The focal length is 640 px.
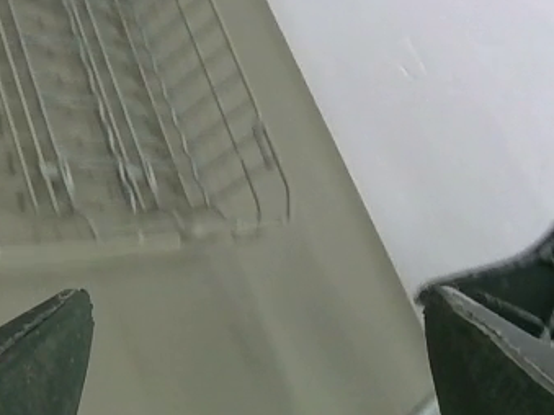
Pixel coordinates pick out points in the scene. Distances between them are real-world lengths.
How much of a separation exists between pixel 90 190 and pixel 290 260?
24.9 centimetres

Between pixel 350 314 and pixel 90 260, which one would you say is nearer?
pixel 90 260

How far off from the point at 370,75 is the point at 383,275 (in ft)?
0.915

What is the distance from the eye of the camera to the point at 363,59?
0.898 meters

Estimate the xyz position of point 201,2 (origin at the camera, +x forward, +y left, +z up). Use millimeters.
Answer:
(762, 90, 244)

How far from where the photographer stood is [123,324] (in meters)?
0.474

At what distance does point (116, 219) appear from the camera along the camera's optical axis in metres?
0.507

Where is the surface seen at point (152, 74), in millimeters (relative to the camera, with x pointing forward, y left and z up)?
(628, 123, 131)

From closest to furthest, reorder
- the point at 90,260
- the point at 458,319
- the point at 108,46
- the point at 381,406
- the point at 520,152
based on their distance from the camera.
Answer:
the point at 458,319 < the point at 90,260 < the point at 108,46 < the point at 381,406 < the point at 520,152

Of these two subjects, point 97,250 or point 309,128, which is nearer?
point 97,250

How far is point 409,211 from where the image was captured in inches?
34.89

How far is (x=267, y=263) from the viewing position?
2.109 feet

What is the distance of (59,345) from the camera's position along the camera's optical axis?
124mm

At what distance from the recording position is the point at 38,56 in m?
0.520

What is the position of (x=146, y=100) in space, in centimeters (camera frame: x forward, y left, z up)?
(60.3, 12.4, 10.1)

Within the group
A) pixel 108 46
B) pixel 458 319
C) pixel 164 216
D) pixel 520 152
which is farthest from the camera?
pixel 520 152

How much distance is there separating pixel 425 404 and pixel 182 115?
17.51 inches

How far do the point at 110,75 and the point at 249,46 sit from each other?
0.274 m

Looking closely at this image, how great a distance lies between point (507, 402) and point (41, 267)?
1.302 ft

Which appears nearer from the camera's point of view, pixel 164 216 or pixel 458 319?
pixel 458 319

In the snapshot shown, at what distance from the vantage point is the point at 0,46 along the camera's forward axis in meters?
0.493

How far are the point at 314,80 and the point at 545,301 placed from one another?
0.610 metres

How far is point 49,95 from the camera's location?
0.507m
